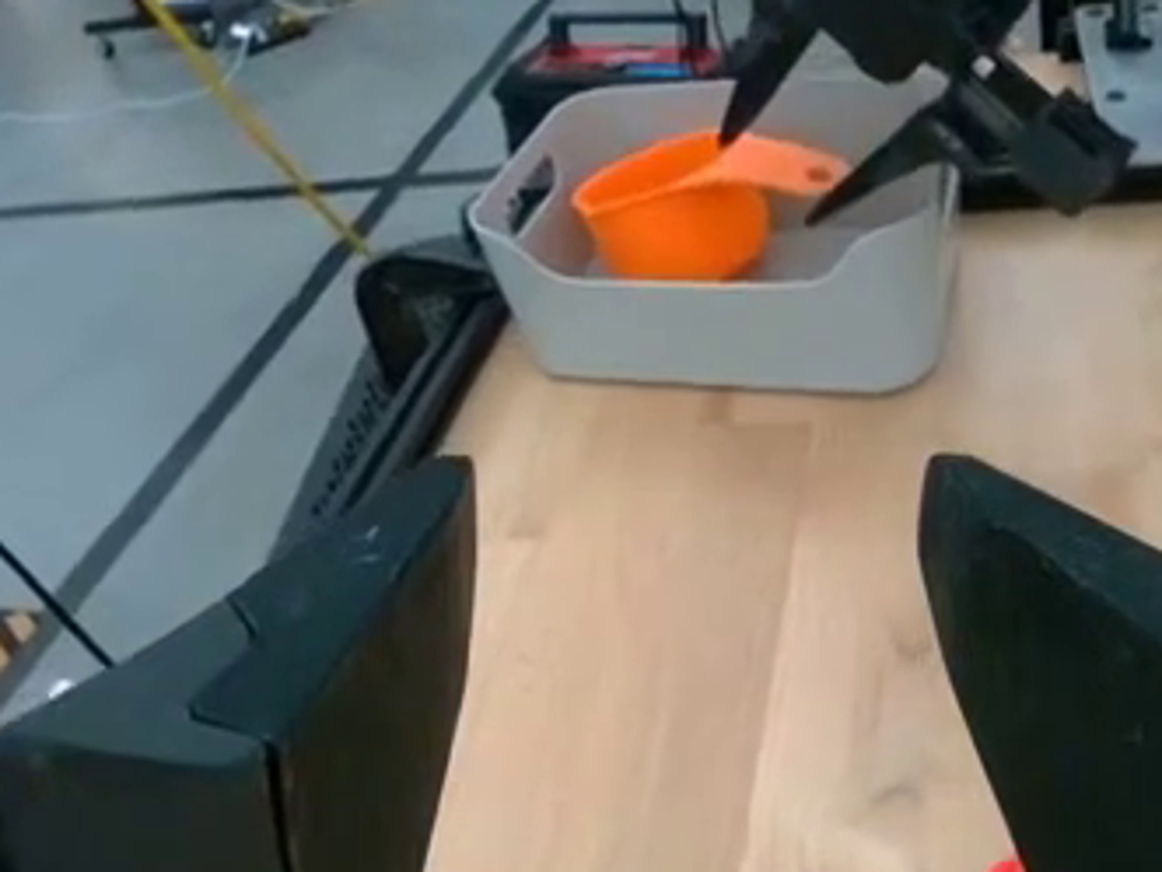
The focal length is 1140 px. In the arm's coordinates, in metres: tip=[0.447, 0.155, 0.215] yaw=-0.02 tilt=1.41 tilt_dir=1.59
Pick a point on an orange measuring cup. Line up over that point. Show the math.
Orange measuring cup: at (670, 208)
Where the gripper would land: below the image
Gap right in the image ≈ -0.006 m
Gap up in the image ≈ 0.366 m
Image right, in the arm's axes = (cos(yaw), sin(yaw)) = (cos(-0.02), sin(-0.02)) = (1.000, -0.020)
Image up, in the arm's axes = (-sin(yaw), cos(yaw)) = (0.020, 1.000)
Move = gap right × image right + gap up × image up = -0.006 × (1.000, -0.020) + 0.366 × (0.020, 1.000) = (0.001, 0.366) m
Target = tip + move = (0.447, 0.155) + (0.001, 0.366) = (0.448, 0.521) m
Length of the move = √(0.001² + 0.366²) = 0.366 m
Lined up before the move (within 0.02 m)? 0.366 ≥ 0.02, so no
